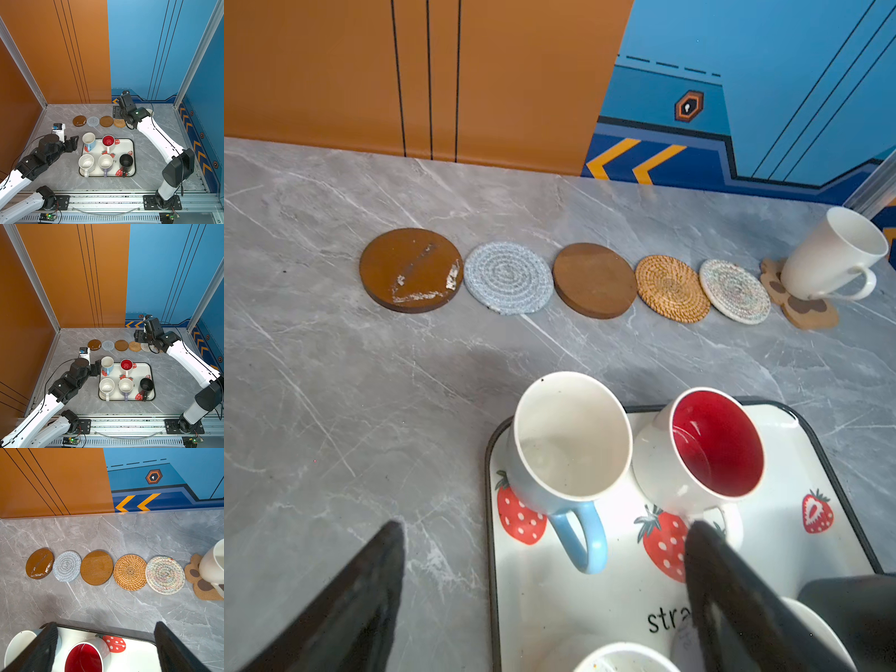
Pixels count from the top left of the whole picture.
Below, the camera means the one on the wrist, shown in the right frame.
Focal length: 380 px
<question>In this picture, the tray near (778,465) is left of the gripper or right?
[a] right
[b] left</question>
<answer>a</answer>
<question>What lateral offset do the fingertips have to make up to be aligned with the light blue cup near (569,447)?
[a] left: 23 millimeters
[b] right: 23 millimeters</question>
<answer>b</answer>
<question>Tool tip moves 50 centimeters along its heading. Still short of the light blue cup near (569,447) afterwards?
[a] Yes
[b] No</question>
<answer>b</answer>
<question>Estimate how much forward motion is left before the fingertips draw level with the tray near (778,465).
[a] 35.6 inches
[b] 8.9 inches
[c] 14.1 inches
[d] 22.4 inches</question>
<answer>b</answer>
